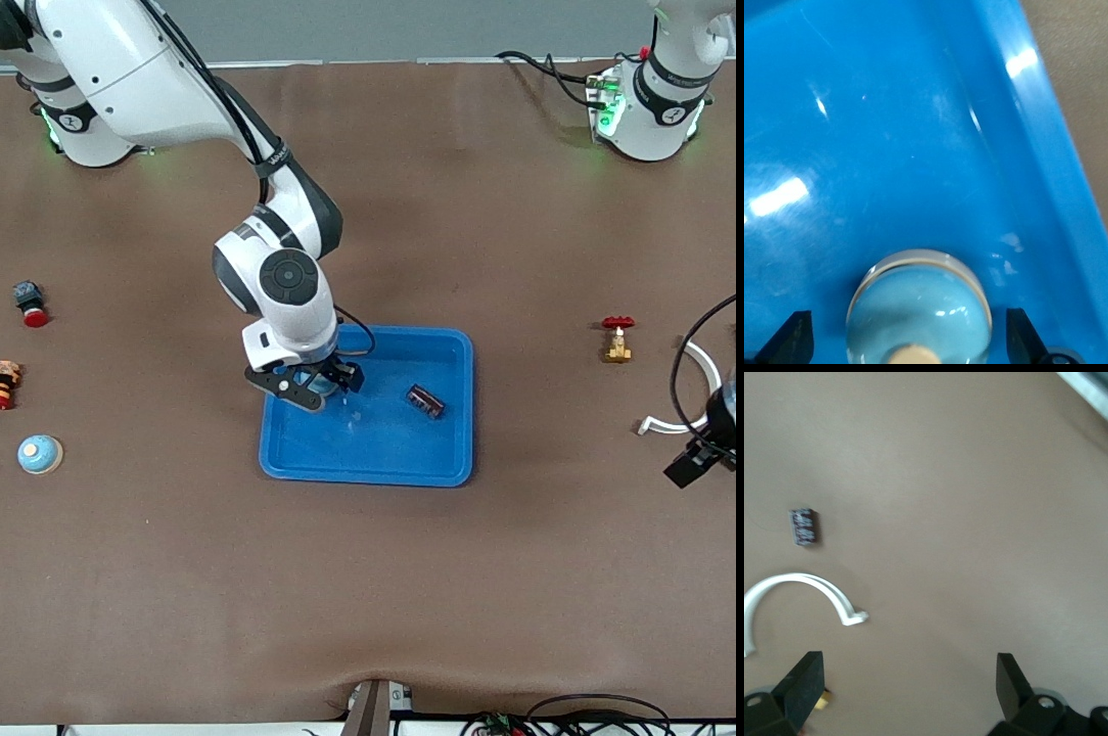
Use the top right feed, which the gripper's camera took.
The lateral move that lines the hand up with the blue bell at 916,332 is 0.005 meters to the right.
